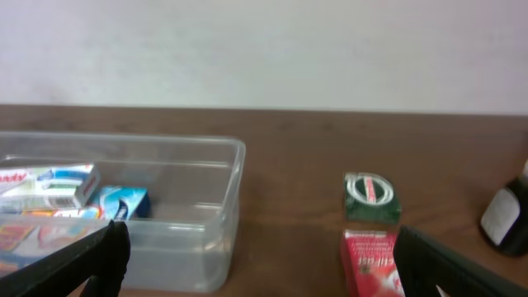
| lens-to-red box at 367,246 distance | 24.7 centimeters |
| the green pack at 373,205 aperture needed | 6.1 centimeters |
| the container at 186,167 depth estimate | 31.1 centimeters |
